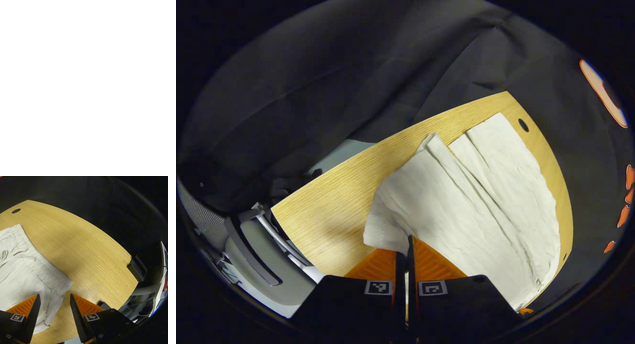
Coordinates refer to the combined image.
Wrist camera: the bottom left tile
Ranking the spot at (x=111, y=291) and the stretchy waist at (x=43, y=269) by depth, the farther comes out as the spot at (x=111, y=291).
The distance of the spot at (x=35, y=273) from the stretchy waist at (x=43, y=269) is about 2.0 cm.
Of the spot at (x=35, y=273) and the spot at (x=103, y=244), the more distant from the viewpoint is the spot at (x=103, y=244).
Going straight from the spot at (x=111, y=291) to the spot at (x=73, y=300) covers 11.4 cm.
